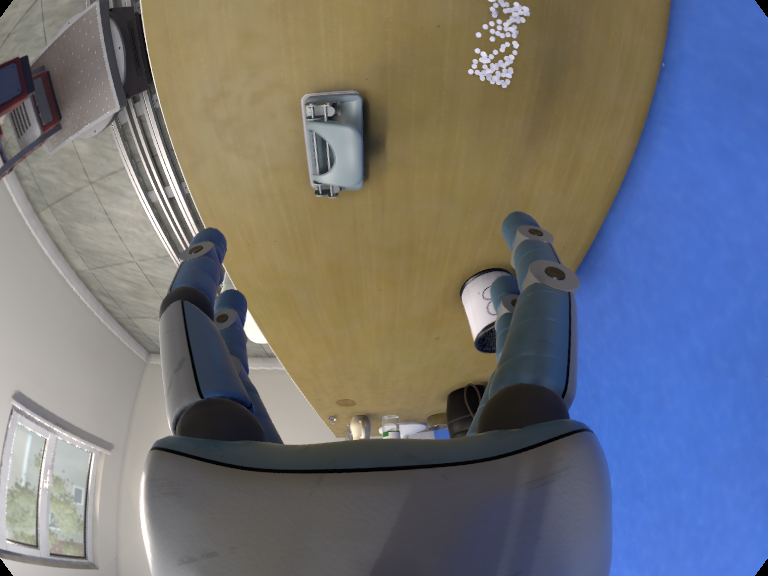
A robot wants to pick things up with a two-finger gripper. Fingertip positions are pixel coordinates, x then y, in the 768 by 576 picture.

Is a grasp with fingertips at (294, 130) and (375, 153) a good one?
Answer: Yes

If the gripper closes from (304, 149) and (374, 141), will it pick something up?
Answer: Yes

